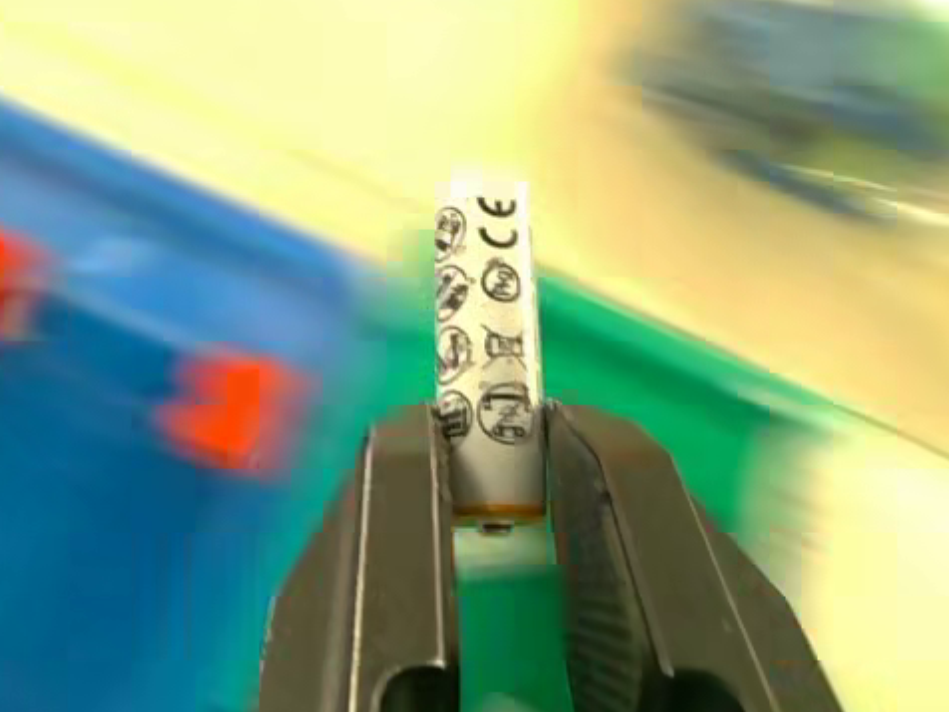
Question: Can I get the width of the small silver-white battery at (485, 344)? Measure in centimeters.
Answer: Something like 1.3 centimeters.

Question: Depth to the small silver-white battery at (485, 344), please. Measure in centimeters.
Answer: The camera is 10.0 centimeters from the small silver-white battery at (485, 344).

